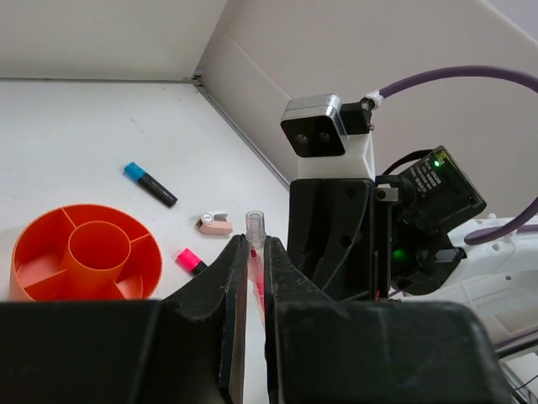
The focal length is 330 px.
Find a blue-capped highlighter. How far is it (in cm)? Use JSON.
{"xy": [135, 172], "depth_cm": 57.6}
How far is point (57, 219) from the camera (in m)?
0.374
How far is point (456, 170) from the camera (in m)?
0.263
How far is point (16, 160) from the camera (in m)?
0.483
